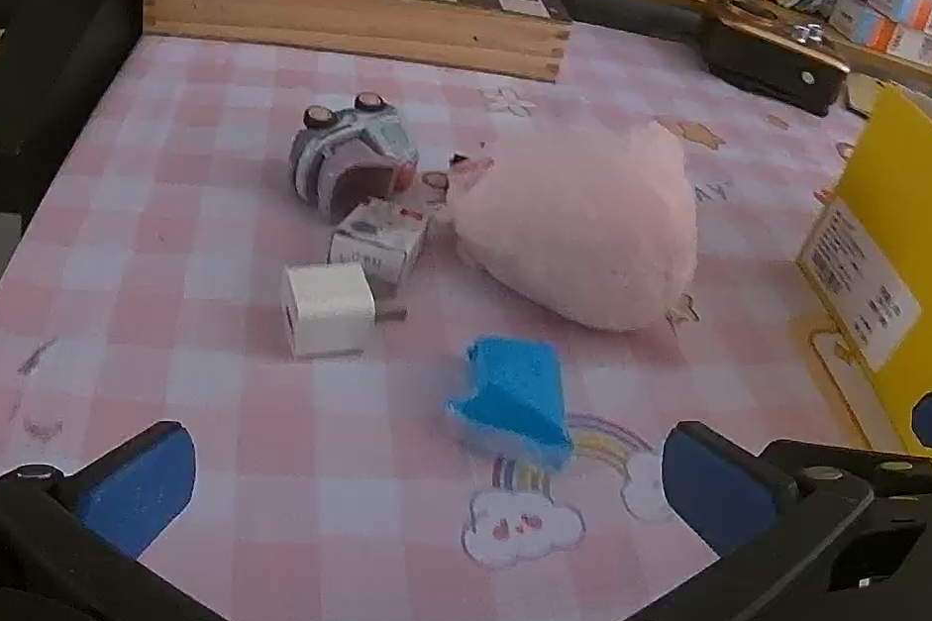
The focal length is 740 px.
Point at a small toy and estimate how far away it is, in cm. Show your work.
Position in the image: (510, 409)
Edges: (502, 455), (535, 341)
Span in the image = √((535 − 502)² + (455 − 341)²) = 119 px
True span ≈ 4.2 cm
Distance = focal length × true span / span in the image = 740 × 4.2 / 119 = 26.1 cm
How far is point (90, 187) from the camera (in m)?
0.32
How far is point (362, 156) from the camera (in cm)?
31.9
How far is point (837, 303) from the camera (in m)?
0.34
